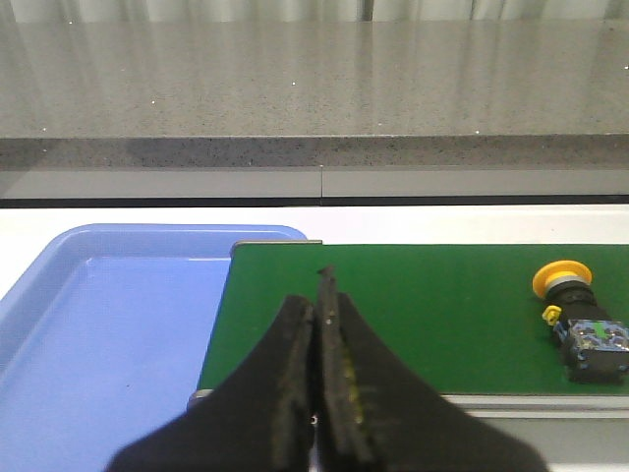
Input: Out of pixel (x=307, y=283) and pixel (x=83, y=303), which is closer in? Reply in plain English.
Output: Comparing pixel (x=307, y=283) with pixel (x=83, y=303), the nearer to the camera is pixel (x=307, y=283).
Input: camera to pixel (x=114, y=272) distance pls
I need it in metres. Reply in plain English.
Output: The distance from the camera to pixel (x=114, y=272) is 0.490 m.
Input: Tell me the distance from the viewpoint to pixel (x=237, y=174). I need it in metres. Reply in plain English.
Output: Pixel (x=237, y=174) lies at roughly 0.574 m from the camera.
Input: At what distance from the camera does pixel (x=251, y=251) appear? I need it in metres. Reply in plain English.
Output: From the viewpoint of this photo, pixel (x=251, y=251) is 0.405 m away.
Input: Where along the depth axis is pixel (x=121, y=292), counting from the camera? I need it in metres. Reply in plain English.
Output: The z-distance from the camera to pixel (x=121, y=292) is 0.466 m.
